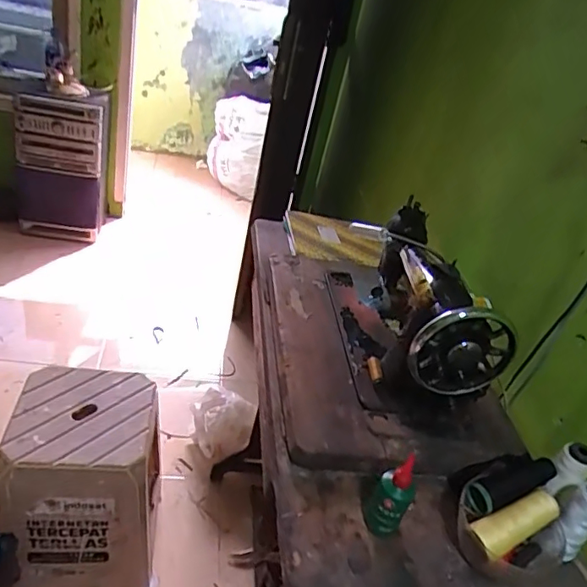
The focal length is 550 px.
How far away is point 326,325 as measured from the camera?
95.8 cm

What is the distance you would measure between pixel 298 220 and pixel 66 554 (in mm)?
873

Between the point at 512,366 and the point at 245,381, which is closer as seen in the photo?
the point at 512,366

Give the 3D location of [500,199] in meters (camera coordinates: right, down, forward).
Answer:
(0.445, -0.203, 1.186)

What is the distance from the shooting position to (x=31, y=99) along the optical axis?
2194 millimetres

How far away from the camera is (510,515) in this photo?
2.139 ft

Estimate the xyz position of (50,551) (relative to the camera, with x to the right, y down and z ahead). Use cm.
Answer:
(-50.6, 53.7, 114.7)

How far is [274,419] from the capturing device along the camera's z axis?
2.559ft

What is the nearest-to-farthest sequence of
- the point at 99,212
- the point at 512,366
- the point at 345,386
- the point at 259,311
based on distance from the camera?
the point at 345,386 < the point at 512,366 < the point at 259,311 < the point at 99,212

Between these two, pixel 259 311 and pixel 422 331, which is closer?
pixel 422 331

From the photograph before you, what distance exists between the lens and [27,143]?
2.297 m

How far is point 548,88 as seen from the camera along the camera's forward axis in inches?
44.15

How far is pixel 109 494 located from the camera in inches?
42.76

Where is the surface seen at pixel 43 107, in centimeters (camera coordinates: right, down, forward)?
(-100.1, -74.3, 219.4)

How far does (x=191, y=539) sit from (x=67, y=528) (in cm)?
39.2

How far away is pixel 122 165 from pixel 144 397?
1720 mm

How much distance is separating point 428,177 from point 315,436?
105.8cm

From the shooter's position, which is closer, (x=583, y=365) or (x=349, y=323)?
(x=583, y=365)

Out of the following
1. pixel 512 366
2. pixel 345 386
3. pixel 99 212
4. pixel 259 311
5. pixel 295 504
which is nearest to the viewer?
pixel 295 504

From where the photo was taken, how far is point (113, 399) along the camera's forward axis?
1183 mm

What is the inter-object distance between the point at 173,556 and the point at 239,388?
66.3cm

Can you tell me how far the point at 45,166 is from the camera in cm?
238.3

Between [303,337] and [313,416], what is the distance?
0.167 meters
